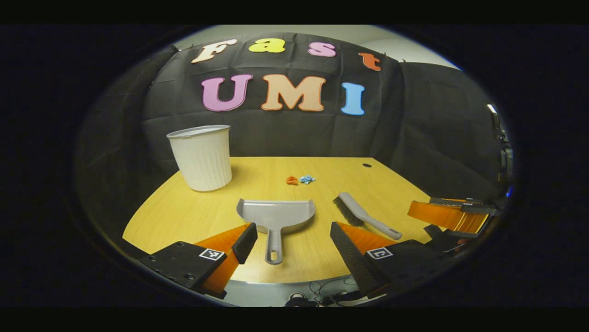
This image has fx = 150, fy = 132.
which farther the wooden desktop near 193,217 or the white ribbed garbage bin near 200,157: white ribbed garbage bin
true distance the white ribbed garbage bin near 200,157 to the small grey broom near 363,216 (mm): 460
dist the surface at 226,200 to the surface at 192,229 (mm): 157
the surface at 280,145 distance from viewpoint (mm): 769
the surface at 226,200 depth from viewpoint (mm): 400
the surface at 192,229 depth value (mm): 259
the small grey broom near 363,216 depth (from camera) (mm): 288
